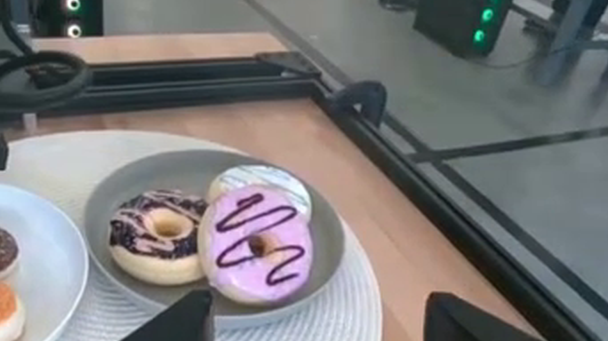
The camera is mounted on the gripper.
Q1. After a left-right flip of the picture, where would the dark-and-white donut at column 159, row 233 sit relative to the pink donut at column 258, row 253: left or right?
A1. right

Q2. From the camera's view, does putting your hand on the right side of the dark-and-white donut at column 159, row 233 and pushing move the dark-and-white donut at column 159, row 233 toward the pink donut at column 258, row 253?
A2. no

